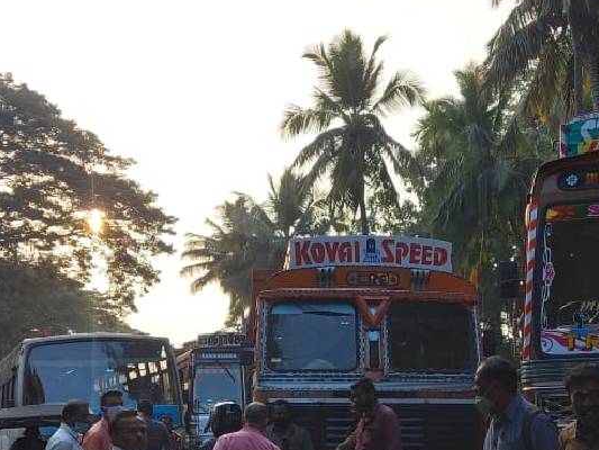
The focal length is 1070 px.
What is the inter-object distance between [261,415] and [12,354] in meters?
12.6

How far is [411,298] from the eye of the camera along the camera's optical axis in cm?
1235

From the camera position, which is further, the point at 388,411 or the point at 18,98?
the point at 18,98

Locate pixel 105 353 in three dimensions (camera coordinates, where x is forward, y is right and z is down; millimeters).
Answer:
(18700, -3350, 2233)

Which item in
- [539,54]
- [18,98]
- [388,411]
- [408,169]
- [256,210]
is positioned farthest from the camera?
[256,210]

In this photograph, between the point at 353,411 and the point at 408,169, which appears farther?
the point at 408,169

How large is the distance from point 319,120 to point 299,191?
2337mm

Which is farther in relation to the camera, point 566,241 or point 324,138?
point 324,138

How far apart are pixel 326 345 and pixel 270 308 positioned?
0.77 meters

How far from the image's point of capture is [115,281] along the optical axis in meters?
41.1

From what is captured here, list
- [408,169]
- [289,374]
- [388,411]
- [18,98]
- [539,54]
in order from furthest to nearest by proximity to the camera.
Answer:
[18,98] > [408,169] > [539,54] > [289,374] > [388,411]

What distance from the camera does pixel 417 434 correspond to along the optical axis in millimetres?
11559

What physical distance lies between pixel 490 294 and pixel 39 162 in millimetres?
17340

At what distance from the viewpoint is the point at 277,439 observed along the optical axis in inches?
409

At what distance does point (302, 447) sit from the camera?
10.3 m

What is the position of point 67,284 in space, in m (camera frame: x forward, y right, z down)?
(41.47, -8.79, 2.27)

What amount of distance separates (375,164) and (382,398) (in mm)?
20821

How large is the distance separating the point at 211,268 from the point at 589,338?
44.9 metres

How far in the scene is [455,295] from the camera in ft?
41.1

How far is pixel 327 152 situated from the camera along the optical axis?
32.1 metres

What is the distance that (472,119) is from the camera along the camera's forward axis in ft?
113

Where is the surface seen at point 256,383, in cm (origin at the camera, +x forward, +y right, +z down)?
(1184, -47, 175)

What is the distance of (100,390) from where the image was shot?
18.4 meters
